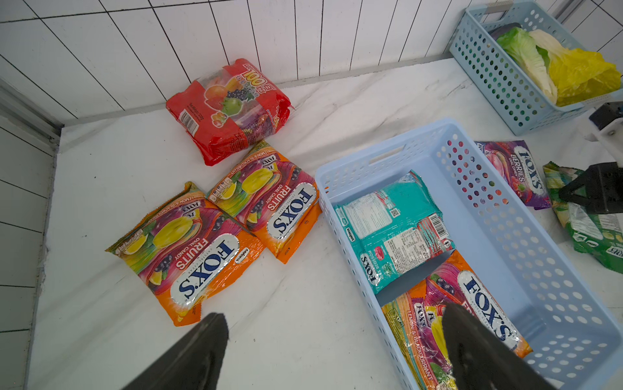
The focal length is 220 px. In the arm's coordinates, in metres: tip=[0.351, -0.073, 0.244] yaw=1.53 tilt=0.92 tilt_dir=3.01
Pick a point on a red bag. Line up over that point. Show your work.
Red bag: pixel (230, 108)
Spot straight below the gripper: (303, 310)
Error right in the image: about -0.126 m
Error up in the image: about 0.274 m
Image right, in the arm's axes = (cos(yaw), sin(yaw)) = (cos(1.53), sin(1.53)) = (0.041, 0.999)
Image up, in the arm's axes = (-sin(yaw), cos(yaw)) = (-0.999, 0.041)
Move = error right * image right + error up * image up = -0.126 * (0.041, 0.999) + 0.274 * (-0.999, 0.041) = (-0.279, -0.115) m
Target = tip + move = (0.351, -0.073) + (-0.279, -0.115) = (0.072, -0.188) m
Distance to move = sqrt((-0.279)^2 + (-0.115)^2) = 0.302 m
Already lined up (within 0.02 m)? 0.302 >= 0.02, so no
